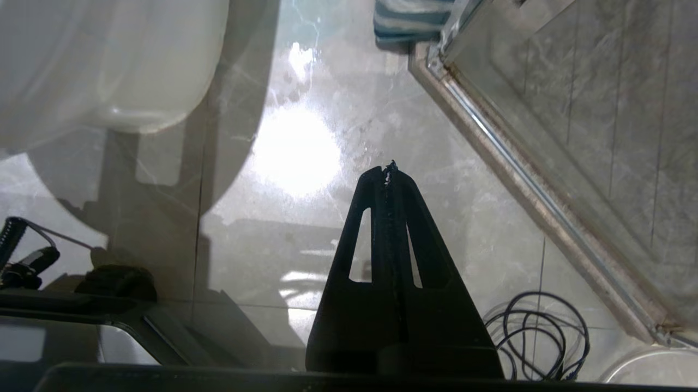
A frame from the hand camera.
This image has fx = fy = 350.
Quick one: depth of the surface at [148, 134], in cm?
59.4 cm.
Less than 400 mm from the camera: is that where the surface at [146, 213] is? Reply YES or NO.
NO.
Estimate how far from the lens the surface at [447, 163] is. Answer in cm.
59.0 cm.
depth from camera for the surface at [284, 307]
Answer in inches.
23.5 in.
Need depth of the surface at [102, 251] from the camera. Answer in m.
0.596 m.
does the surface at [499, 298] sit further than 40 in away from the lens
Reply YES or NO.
NO.
